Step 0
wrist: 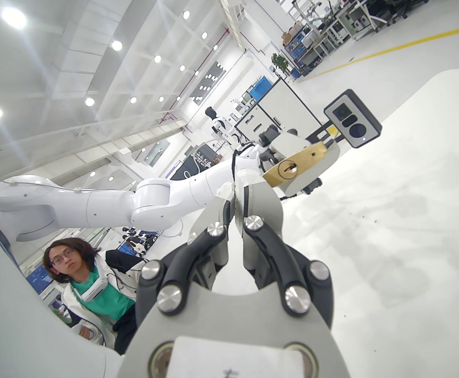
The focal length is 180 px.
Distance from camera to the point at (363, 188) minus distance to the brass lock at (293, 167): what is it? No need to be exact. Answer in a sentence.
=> Subtracting the depth of the brass lock at (293, 167) from that of the point at (363, 188) gives 0.21 metres.
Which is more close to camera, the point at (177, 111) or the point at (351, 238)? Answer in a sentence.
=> Out of the point at (177, 111) and the point at (351, 238), closest to the camera is the point at (351, 238).
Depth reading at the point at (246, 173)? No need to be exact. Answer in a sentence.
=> The camera is separated from the point at (246, 173) by 0.12 metres.
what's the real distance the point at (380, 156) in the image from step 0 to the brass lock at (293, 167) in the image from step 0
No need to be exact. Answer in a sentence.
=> The real-world distance between the point at (380, 156) in the image from step 0 and the brass lock at (293, 167) in the image from step 0 is approximately 0.35 metres.
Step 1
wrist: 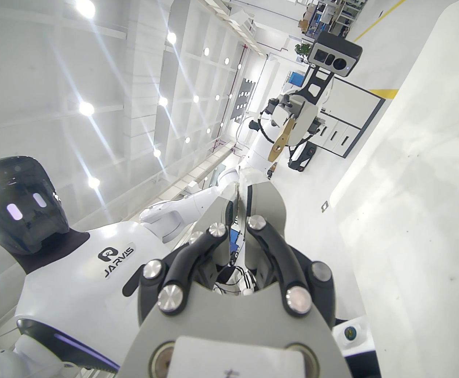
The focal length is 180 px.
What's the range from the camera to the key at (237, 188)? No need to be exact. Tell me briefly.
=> The camera depth at the key at (237, 188) is 0.12 metres.
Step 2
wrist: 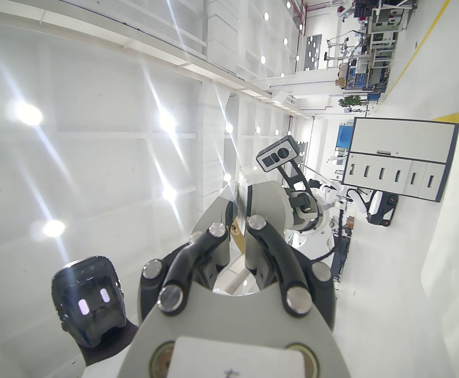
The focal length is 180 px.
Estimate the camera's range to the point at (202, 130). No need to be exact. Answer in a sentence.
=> The z-distance from the camera to the point at (202, 130) is 3.97 metres.
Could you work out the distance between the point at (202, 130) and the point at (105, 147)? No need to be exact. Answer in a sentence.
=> A straight line from the point at (202, 130) to the point at (105, 147) would be 1.99 metres long.
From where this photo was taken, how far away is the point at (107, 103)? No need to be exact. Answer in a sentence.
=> From where the picture was taken, the point at (107, 103) is about 2.62 metres away.
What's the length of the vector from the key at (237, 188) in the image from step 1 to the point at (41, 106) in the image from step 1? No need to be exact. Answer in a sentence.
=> The vector from the key at (237, 188) in the image from step 1 to the point at (41, 106) in the image from step 1 has a length of 3.84 metres.
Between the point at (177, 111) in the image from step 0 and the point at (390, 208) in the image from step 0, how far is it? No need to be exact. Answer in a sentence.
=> The actual distance between the point at (390, 208) in the image from step 0 and the point at (177, 111) in the image from step 0 is close to 6.85 metres.
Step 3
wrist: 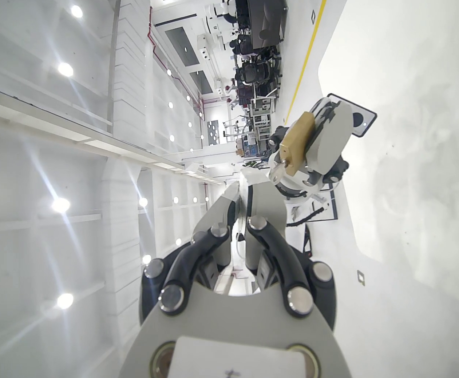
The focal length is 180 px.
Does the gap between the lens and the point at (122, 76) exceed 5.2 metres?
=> no
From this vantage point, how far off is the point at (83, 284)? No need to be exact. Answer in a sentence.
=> The camera is separated from the point at (83, 284) by 3.11 metres.
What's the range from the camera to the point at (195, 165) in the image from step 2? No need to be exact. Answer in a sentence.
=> The camera sees the point at (195, 165) in the image from step 2 at a depth of 4.21 metres.
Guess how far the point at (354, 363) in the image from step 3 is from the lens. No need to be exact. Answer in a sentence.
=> By my estimate, the point at (354, 363) in the image from step 3 is 1.63 metres from the camera.
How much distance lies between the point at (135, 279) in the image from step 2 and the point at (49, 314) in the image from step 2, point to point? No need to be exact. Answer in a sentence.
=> A straight line from the point at (135, 279) in the image from step 2 to the point at (49, 314) in the image from step 2 would be 1.43 metres long.
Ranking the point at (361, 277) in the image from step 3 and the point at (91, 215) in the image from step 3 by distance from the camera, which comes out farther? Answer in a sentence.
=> Comparing the point at (361, 277) in the image from step 3 with the point at (91, 215) in the image from step 3, the object at greater depth is the point at (91, 215) in the image from step 3.
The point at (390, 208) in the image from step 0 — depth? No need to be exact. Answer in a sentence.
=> The range from the camera to the point at (390, 208) in the image from step 0 is 0.27 metres.
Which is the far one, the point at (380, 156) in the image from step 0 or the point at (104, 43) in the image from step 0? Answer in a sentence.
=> In terms of distance to the camera, between the point at (380, 156) in the image from step 0 and the point at (104, 43) in the image from step 0 the larger belongs to the point at (104, 43) in the image from step 0.
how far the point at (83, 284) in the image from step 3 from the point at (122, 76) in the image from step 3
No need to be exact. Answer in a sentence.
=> Measured in 3D, the distance from the point at (83, 284) in the image from step 3 to the point at (122, 76) in the image from step 3 is 4.37 metres.
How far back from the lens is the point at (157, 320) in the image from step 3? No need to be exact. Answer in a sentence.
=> The point at (157, 320) in the image from step 3 has a depth from the camera of 0.06 metres.
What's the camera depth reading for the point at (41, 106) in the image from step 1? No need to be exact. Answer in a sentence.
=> Seen from the camera, the point at (41, 106) in the image from step 1 lies at a depth of 2.36 metres.
